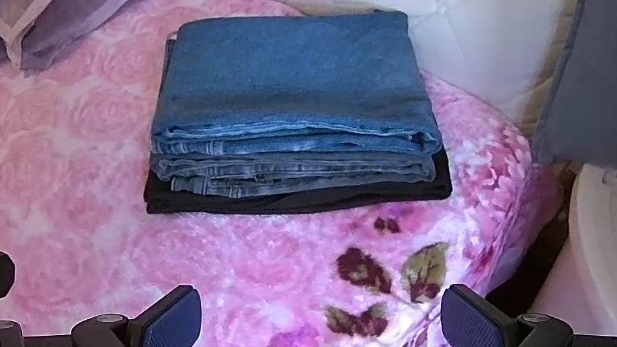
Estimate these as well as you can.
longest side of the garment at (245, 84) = 12.1 inches.
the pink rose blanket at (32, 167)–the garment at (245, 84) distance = 13.0 inches.
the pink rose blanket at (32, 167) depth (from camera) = 23.7 inches.
